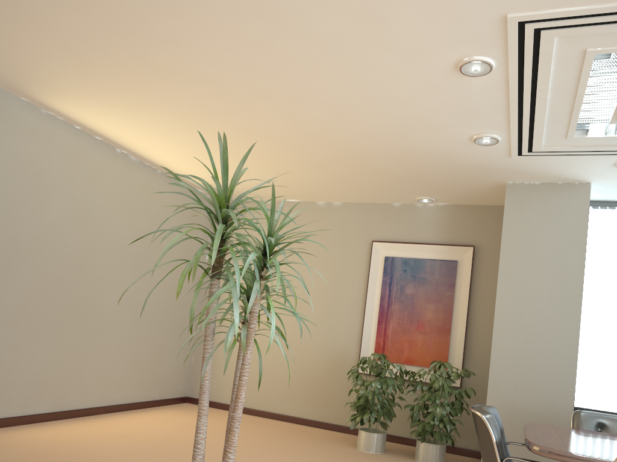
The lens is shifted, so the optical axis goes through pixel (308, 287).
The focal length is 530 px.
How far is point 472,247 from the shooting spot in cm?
648

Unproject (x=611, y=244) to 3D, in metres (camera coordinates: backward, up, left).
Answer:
(-5.84, 0.47, -3.33)

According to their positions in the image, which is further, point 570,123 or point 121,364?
point 121,364

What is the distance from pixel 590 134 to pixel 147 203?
4.87 m

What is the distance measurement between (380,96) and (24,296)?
376 cm

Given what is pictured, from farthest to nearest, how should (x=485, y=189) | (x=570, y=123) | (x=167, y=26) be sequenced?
(x=485, y=189) → (x=570, y=123) → (x=167, y=26)

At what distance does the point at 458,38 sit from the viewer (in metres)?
3.12

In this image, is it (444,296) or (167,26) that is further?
(444,296)

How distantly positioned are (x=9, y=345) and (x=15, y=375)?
1.02 ft

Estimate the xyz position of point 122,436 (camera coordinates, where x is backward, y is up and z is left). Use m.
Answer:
(-5.19, -1.46, 1.82)

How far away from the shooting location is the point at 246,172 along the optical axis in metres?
6.40

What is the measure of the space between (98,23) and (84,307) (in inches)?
127

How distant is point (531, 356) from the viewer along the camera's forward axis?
5.29 meters

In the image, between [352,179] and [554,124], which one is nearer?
[554,124]

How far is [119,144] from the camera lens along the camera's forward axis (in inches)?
232

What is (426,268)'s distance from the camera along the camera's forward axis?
6668 millimetres

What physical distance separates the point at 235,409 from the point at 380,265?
16.1 feet

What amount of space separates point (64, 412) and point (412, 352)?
4.03 meters

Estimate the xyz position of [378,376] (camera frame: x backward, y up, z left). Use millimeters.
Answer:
(-5884, -986, -771)

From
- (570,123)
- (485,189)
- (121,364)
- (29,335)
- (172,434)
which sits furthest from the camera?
(121,364)

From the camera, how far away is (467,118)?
4.17 m

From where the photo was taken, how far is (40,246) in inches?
205

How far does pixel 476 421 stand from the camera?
3.52 m
